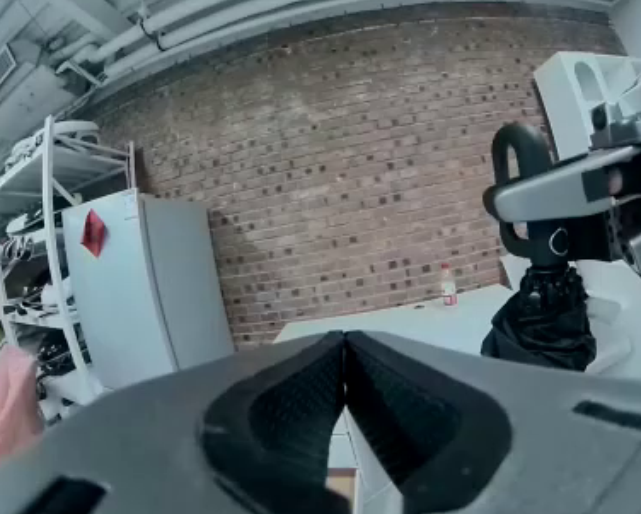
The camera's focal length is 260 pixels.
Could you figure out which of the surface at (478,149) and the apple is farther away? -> not visible
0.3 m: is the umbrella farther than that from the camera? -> nope
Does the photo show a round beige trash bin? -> nope
